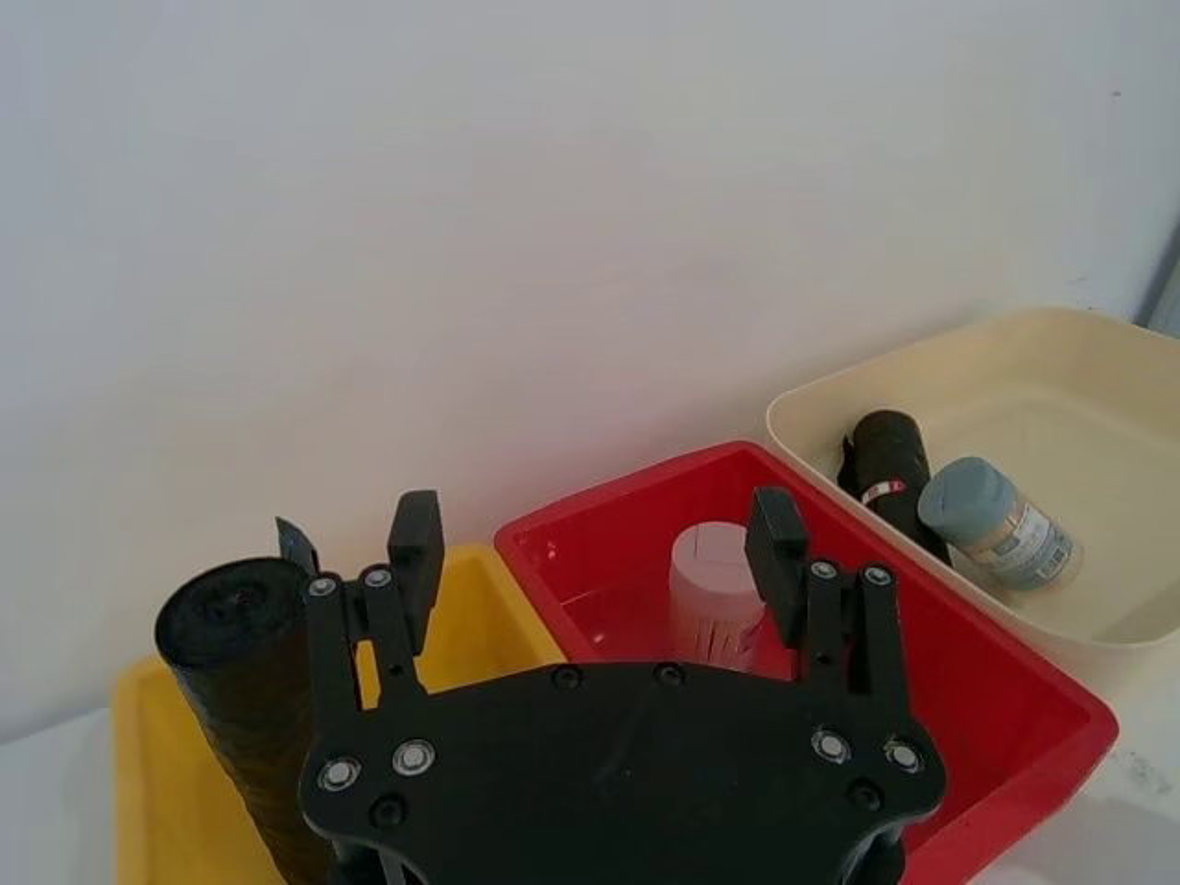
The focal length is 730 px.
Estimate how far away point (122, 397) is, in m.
0.324
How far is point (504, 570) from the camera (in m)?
0.383
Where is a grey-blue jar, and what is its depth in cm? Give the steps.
Location: (992, 522)
Endpoints: (937, 475), (1055, 582)
Size in the image = √((1055 − 937)² + (582 − 475)²) = 159 px
Physical size ≈ 10.4 cm
Depth = focal length × physical size / size in the image = 730 × 10.4 / 159 = 47.7 cm
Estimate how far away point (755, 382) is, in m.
0.543
